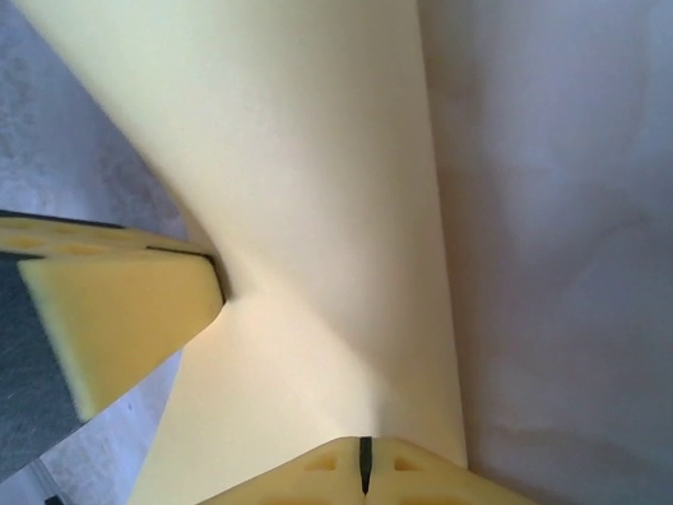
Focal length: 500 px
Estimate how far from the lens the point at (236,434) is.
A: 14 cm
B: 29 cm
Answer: A
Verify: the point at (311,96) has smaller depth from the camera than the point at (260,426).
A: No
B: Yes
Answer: B
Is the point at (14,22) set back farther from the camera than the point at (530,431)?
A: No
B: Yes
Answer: B
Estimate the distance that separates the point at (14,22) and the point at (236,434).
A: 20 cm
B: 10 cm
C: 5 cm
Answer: A
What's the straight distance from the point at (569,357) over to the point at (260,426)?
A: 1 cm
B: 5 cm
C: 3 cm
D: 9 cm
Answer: D
